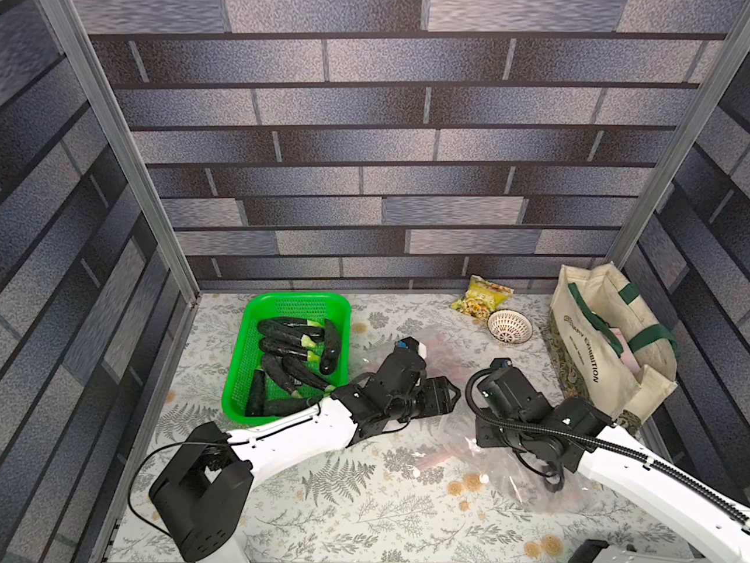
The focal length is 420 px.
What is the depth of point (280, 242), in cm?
114.4
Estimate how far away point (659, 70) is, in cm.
82.9
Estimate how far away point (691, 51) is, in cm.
80.0
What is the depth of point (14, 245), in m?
0.650
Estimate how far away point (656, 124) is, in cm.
90.5
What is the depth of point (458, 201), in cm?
105.9
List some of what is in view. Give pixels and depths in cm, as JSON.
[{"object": "long eggplant lower stem", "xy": [278, 348], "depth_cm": 105.6}, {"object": "small patterned bowl", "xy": [508, 325], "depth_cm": 113.3}, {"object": "beige tote bag green handles", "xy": [621, 353], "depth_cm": 82.5}, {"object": "yellow snack packet", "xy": [482, 297], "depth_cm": 116.2}]
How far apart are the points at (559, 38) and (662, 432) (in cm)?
88.7
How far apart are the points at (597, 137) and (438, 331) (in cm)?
57.4
